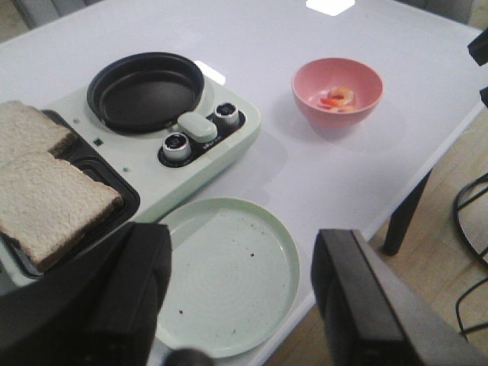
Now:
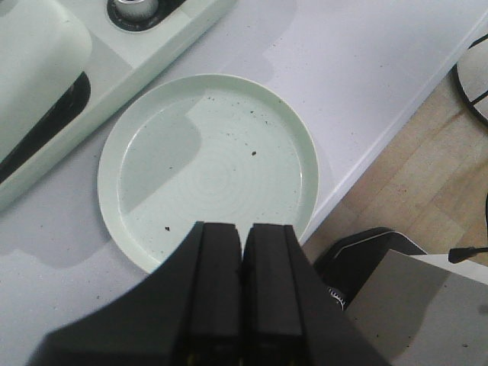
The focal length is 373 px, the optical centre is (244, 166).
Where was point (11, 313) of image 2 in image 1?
out of view
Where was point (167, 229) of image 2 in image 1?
[180, 312]
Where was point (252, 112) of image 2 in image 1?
[252, 225]
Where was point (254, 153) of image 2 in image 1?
[252, 255]
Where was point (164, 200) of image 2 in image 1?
[180, 289]
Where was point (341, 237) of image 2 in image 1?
out of view
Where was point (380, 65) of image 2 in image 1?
[348, 196]
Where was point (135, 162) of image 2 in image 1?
hidden
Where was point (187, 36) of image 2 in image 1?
[208, 172]
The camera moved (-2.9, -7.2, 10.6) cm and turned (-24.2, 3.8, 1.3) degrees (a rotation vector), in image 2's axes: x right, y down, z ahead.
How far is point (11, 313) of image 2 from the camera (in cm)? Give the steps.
Match in image 1: out of view, so can't triangulate
Estimated depth ≈ 29.9 cm
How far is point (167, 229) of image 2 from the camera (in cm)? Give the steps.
Match in image 1: (180, 312)
Lens distortion: small
Without the rotation = (180, 312) rotated by (24.2, -3.8, -1.3) degrees = (161, 150)
Disparity in y = 150 - 229 = -79 px
Pixels from centre = 150 - 166 = -16 px
Depth = (focal length × move down - pixels from centre × move ahead) / disparity = (373 × (-7.2) - (-16) × 10.6) / (-79) = (-2685.6 - (-169.6)) / (-79) = -2516 / (-79) = 31.8 cm
